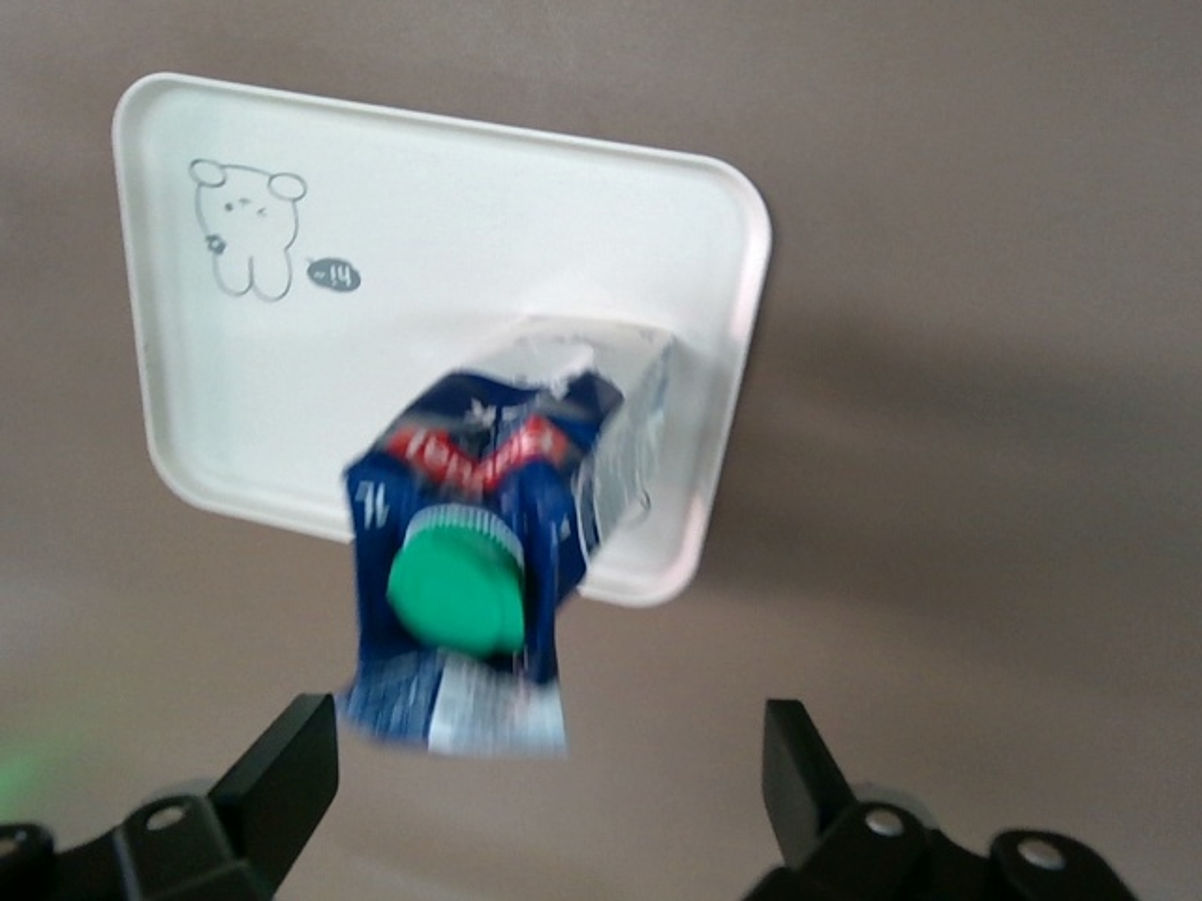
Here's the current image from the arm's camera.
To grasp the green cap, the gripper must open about 0.033 metres.
